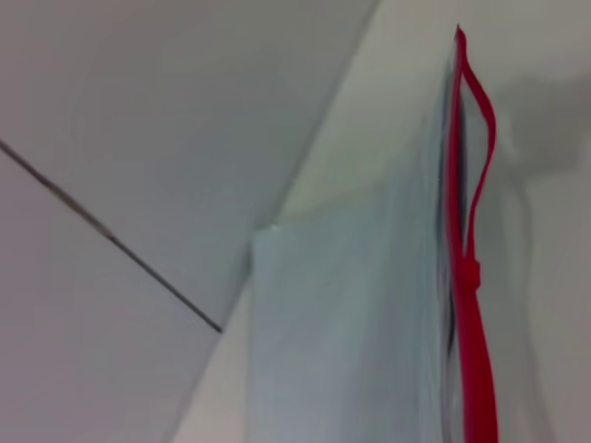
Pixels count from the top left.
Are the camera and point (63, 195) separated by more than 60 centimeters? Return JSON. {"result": false}
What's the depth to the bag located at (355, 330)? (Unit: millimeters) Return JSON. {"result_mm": 372}
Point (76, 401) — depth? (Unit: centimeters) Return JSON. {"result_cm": 34.4}
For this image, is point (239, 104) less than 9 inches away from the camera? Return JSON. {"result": false}
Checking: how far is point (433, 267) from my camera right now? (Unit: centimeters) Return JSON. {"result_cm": 36.8}
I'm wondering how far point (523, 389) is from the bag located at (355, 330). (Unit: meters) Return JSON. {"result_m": 0.109}
